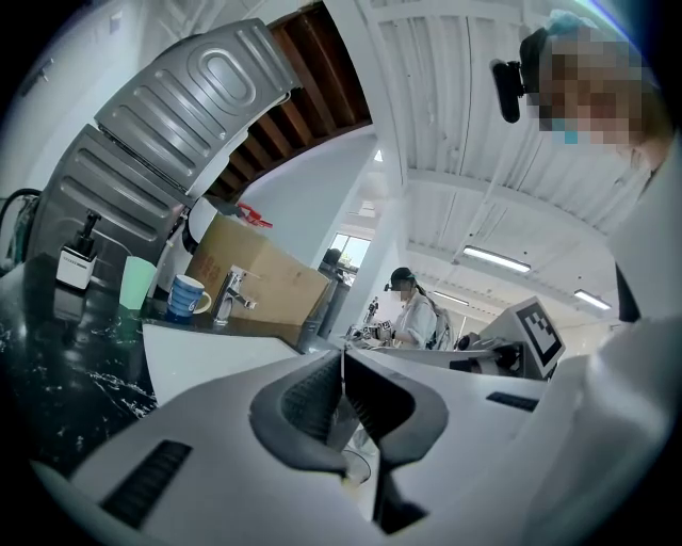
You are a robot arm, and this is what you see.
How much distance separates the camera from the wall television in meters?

not visible

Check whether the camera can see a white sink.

yes

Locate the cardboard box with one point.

(268, 280)

